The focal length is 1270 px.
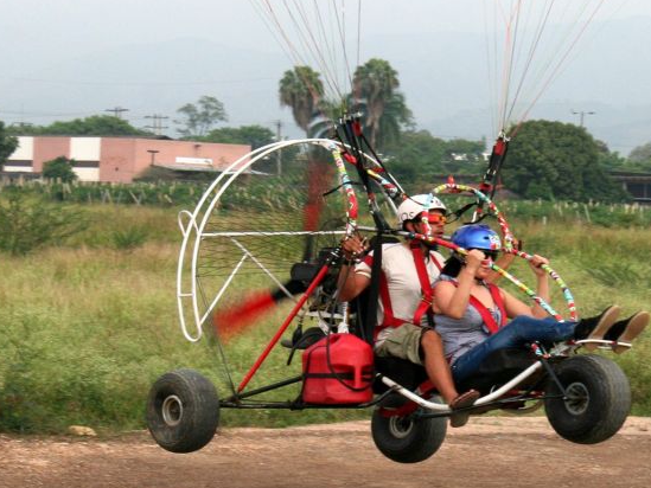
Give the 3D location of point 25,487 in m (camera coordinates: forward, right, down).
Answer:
(8.13, -1.89, 1.54)

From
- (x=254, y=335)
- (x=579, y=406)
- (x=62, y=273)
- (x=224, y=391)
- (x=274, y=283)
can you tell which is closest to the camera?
(x=579, y=406)

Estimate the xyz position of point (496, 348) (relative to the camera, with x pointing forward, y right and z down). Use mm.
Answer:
(6853, 925, 569)

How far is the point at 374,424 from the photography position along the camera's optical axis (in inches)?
335

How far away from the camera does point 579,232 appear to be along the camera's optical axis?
2909 cm

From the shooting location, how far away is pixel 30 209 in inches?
969

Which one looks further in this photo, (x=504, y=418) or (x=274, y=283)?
(x=504, y=418)

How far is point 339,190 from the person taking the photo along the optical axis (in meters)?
8.15

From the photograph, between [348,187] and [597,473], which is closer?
[348,187]

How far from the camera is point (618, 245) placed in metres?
27.3

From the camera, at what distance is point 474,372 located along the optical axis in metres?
6.96

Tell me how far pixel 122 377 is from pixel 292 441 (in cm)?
206

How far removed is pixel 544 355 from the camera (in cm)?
672

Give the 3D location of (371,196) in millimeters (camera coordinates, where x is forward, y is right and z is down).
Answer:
(7292, 266, -276)

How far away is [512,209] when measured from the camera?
46422mm

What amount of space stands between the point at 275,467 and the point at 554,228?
72.7ft

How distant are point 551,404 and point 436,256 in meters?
1.33

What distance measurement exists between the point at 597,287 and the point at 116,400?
411 inches

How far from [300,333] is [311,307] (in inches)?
8.7

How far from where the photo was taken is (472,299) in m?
7.31

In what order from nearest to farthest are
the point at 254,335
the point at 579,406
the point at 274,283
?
the point at 579,406, the point at 274,283, the point at 254,335

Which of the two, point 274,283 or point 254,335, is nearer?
point 274,283

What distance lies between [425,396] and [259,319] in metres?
1.37
